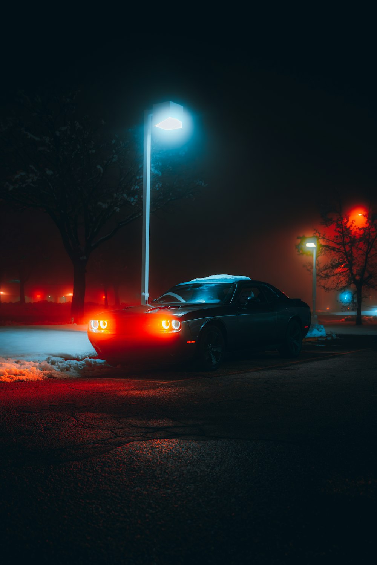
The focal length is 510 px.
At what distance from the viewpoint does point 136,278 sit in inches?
2675

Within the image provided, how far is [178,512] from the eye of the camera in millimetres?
2906

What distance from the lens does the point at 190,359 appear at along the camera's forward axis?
828 cm

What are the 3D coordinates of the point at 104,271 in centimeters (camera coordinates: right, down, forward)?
(-1058, -138, 6481)

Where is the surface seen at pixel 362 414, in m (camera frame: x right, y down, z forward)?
(1.84, 1.40, 5.45)

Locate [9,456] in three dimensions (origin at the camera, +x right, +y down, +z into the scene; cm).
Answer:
(-136, 132, 390)

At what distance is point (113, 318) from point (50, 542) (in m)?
6.20

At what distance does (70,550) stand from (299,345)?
916 centimetres

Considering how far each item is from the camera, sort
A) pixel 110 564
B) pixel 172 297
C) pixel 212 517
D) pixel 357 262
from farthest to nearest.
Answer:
1. pixel 357 262
2. pixel 172 297
3. pixel 212 517
4. pixel 110 564

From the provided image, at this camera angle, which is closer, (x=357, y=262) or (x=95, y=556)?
(x=95, y=556)

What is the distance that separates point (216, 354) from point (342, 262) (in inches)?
993

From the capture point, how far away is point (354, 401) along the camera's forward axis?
20.1 ft

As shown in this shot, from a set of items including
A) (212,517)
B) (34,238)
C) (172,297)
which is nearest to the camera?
(212,517)

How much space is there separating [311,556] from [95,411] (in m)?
3.44

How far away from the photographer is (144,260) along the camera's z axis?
12664 mm

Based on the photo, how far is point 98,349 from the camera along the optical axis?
900 cm

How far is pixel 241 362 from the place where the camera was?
10133 millimetres

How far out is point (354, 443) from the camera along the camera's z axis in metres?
4.35

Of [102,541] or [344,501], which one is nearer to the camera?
[102,541]

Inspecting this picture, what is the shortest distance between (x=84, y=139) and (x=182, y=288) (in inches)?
543

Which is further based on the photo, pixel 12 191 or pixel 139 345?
pixel 12 191

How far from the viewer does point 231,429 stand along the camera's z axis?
477 cm

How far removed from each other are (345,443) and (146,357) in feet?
14.5
